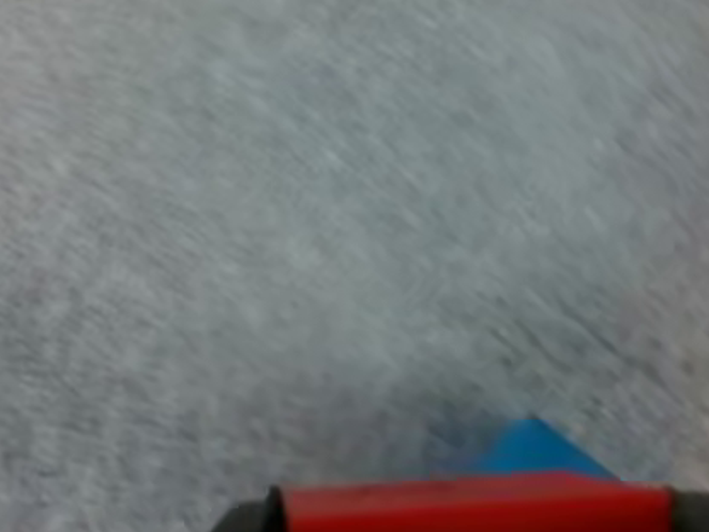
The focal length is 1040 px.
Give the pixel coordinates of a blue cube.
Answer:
(539, 451)

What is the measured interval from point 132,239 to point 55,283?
0.056ft

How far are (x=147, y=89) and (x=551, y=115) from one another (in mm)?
83

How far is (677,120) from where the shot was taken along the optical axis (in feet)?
0.69

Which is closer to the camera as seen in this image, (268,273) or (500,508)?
(500,508)

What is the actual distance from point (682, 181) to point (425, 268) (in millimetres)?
55

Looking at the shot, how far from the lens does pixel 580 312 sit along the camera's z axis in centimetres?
20.5

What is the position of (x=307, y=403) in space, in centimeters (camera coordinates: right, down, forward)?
(-0.9, 2.7, 20.5)

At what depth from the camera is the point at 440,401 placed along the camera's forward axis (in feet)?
0.67

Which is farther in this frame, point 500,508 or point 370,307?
point 370,307

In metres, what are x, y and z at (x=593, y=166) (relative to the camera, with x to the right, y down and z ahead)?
(0.049, -0.020, 0.209)

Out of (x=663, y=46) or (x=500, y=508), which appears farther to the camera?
(x=663, y=46)

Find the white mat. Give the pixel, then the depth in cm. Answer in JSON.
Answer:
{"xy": [368, 111], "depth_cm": 21.3}

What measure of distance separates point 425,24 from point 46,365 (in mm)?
102

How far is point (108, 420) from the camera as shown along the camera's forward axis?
8.11 inches

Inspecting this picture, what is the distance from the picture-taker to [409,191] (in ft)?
0.69

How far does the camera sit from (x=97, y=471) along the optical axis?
204 mm

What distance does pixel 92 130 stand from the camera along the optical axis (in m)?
0.21

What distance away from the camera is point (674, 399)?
202mm
